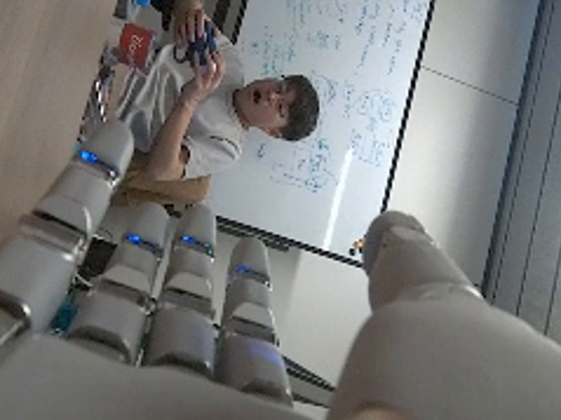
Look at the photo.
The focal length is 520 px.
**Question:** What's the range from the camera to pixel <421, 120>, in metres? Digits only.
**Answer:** 2.37

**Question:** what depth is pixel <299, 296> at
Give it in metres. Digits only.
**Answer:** 2.29

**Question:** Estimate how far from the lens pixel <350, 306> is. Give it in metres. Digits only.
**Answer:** 2.33

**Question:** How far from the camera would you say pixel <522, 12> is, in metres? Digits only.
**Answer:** 2.51

